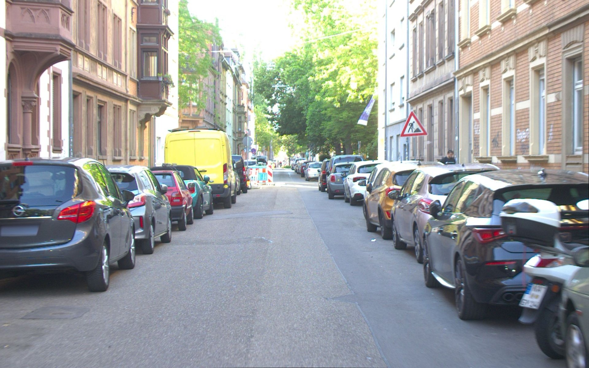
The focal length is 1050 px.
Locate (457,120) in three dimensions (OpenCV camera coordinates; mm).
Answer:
(5665, -2047, 36171)

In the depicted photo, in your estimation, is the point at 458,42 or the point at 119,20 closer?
the point at 458,42

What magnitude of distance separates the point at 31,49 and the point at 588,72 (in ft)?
40.7

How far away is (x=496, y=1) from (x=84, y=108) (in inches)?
516

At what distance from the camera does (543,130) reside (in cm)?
2388

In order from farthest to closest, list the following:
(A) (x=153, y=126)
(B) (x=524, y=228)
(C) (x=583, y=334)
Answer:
(A) (x=153, y=126)
(B) (x=524, y=228)
(C) (x=583, y=334)

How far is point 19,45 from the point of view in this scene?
2396 centimetres

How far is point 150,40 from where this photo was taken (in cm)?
4607

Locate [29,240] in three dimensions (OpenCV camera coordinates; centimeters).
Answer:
(-293, 67, 1171)

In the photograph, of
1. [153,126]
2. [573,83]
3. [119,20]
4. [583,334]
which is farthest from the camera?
[153,126]

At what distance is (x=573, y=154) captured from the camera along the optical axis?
21.2 m

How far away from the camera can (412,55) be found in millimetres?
50149

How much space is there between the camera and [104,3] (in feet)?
117

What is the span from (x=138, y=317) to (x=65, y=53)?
49.3ft

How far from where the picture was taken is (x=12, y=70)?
23.3m

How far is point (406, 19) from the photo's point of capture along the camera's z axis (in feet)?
172

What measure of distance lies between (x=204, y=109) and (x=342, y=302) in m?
68.4

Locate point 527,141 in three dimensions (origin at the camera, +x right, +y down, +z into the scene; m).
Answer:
(5.69, -0.92, 25.42)

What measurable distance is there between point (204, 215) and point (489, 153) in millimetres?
9253

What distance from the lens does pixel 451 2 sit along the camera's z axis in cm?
3752

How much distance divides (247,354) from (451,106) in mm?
30344

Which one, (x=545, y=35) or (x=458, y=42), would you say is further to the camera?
(x=458, y=42)

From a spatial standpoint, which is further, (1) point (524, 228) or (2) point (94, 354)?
(2) point (94, 354)
